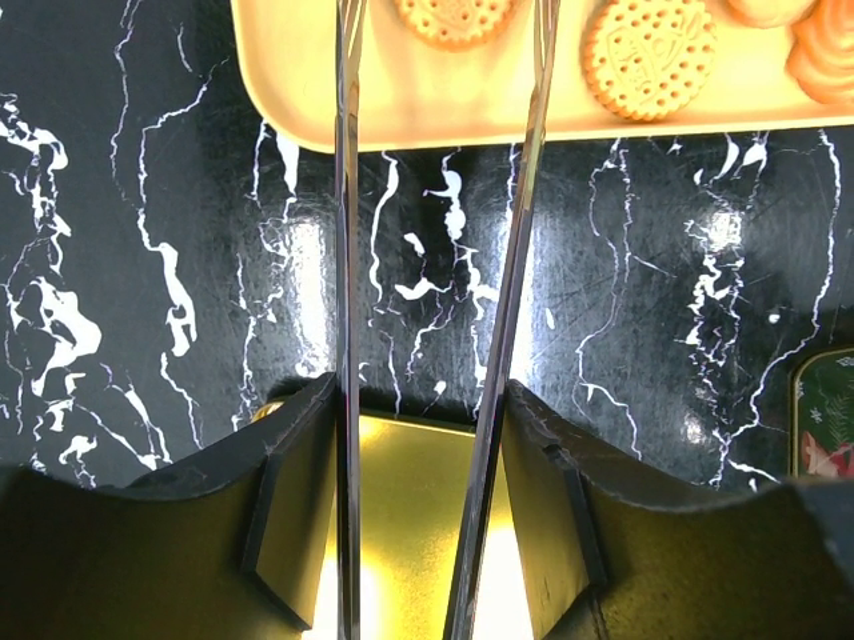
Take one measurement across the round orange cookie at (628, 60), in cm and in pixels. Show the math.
True span: about 4.8 cm
Endpoints: (583, 60), (713, 60)
Span in pixels = 713 - 583 = 130 px
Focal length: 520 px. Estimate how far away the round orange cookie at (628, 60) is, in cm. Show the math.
Distance from the camera = focal length * true span / span in pixels = 520 * 4.8 / 130 = 19.2 cm
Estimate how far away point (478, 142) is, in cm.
20.3
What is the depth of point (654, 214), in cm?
22.2
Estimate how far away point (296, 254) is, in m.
0.228
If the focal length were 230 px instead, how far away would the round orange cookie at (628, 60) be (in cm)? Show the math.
Distance from the camera = focal length * true span / span in pixels = 230 * 4.8 / 130 = 8.5 cm
